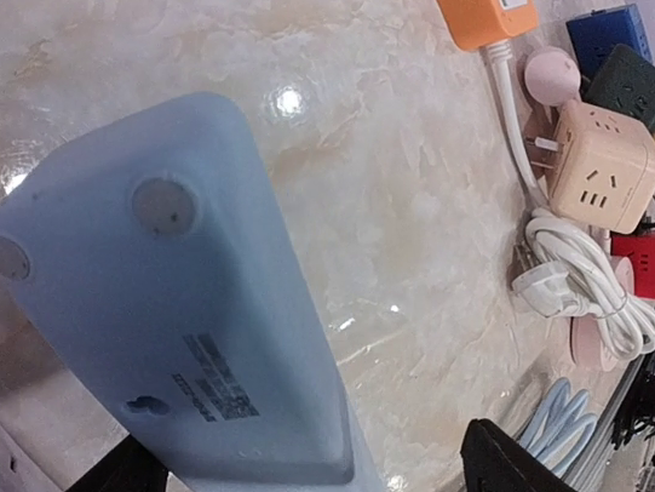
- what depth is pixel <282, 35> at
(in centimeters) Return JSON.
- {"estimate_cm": 14.3}
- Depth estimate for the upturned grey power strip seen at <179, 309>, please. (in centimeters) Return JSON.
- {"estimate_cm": 5.8}
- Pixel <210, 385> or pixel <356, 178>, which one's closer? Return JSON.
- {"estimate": "pixel <210, 385>"}
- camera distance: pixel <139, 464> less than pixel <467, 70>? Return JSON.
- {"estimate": true}
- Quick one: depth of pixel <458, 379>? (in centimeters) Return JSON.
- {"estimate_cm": 21.6}
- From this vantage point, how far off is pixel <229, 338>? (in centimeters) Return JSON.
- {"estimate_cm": 6.2}
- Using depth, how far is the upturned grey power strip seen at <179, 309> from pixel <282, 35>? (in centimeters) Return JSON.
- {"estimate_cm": 12.0}
